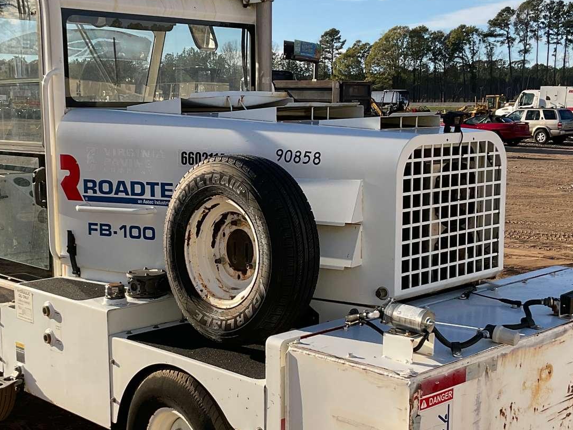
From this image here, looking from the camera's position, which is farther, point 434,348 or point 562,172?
point 562,172

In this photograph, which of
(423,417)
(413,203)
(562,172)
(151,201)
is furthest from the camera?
(562,172)

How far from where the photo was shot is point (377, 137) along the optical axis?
3.78 metres

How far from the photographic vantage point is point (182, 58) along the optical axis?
5479 millimetres

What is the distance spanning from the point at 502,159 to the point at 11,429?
3.59 metres

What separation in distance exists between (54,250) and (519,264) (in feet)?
24.3

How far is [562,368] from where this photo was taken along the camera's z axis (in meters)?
3.59

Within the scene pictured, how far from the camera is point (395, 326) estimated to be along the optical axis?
319 centimetres

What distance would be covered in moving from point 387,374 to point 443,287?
4.15 ft

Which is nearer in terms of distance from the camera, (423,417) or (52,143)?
(423,417)

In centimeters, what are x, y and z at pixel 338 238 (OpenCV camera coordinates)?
(24, 11, 382)

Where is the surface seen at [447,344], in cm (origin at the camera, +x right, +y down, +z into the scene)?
(62, 50, 314)

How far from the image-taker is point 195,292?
391cm

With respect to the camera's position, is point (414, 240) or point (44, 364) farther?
point (44, 364)

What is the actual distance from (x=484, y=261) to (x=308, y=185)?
114 cm

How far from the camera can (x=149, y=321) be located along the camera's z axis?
4.24 m

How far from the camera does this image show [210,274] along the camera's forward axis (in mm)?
3932

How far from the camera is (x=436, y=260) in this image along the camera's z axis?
13.2 feet

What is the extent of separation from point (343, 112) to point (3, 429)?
307 centimetres

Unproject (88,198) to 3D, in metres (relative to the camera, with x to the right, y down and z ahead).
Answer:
(-1.15, -0.10, 4.71)

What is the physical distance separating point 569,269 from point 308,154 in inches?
76.8

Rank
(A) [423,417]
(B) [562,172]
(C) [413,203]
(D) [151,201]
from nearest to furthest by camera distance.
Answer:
(A) [423,417], (C) [413,203], (D) [151,201], (B) [562,172]

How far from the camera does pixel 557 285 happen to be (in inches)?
175
